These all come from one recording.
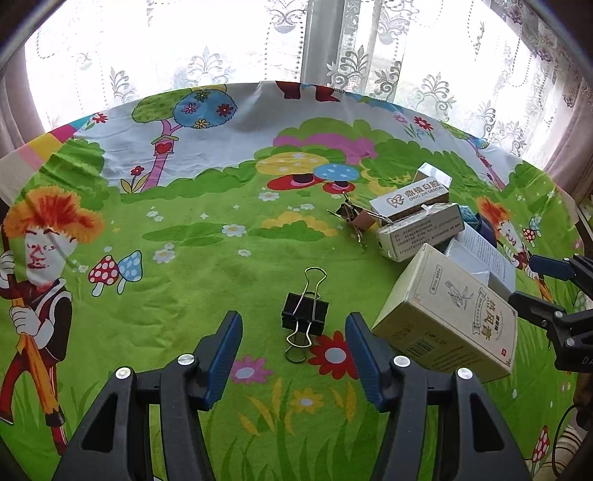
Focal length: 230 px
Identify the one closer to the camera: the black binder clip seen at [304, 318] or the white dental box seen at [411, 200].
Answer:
black binder clip
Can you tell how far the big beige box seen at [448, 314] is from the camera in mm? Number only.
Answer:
99
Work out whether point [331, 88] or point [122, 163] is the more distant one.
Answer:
point [331, 88]
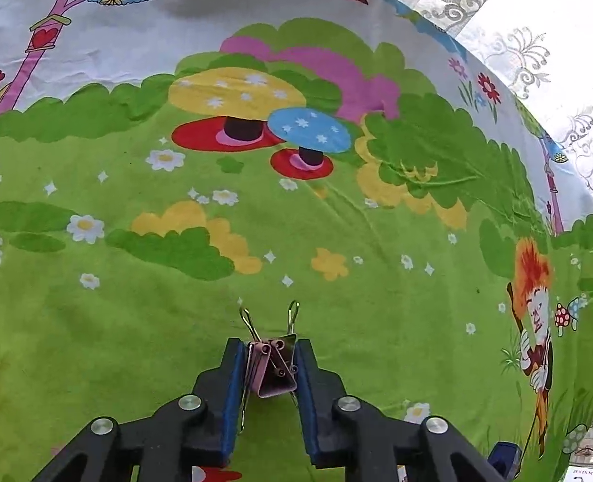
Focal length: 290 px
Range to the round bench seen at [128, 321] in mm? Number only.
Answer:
109
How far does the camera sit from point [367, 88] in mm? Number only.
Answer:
208
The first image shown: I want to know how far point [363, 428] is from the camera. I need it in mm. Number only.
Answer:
104
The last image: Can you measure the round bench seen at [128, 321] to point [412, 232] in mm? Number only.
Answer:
171
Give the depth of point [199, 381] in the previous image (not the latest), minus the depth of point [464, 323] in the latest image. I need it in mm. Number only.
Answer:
-111
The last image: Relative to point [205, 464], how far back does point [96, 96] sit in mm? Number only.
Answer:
79
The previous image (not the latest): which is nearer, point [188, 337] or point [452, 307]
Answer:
point [452, 307]
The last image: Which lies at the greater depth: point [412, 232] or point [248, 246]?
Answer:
point [412, 232]
